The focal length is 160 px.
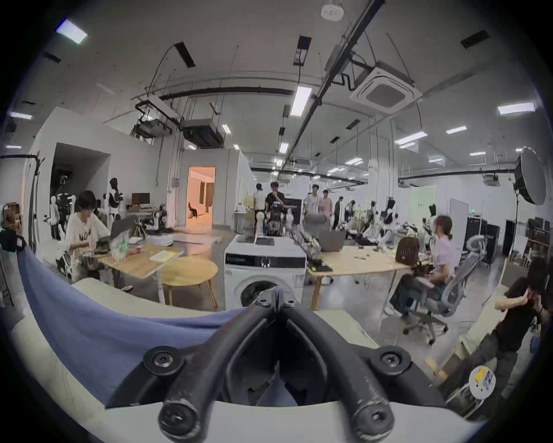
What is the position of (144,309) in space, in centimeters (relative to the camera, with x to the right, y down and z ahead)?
(-76.9, 51.4, 65.8)

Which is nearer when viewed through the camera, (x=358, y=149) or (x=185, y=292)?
(x=185, y=292)

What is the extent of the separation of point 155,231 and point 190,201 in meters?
3.432

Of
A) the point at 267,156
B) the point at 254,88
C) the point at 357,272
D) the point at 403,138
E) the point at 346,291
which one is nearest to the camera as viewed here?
the point at 357,272

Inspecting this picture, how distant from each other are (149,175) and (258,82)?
4.697 meters

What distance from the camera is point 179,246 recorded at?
3424 mm

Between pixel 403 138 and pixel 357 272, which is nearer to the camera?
pixel 357 272

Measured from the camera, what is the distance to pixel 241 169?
6.367 m

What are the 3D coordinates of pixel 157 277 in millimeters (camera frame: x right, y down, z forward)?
(-934, 431, 1013)

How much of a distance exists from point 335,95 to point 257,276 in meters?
6.021

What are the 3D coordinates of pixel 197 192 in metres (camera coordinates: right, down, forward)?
(-3.381, -1.238, 6.422)

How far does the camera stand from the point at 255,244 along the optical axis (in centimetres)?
135.3

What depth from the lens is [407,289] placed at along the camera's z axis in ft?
4.428

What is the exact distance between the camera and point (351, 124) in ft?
20.169

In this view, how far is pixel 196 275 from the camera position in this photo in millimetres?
1490

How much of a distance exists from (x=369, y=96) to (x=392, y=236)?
318.9 cm

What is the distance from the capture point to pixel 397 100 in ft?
5.979

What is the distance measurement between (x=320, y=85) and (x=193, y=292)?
4772mm

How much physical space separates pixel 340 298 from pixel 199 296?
1856mm

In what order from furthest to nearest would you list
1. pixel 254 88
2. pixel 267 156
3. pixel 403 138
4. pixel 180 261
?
pixel 267 156 → pixel 403 138 → pixel 254 88 → pixel 180 261

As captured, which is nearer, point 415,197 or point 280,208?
point 280,208

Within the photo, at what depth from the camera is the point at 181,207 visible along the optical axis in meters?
5.621

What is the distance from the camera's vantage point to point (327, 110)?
538.6cm
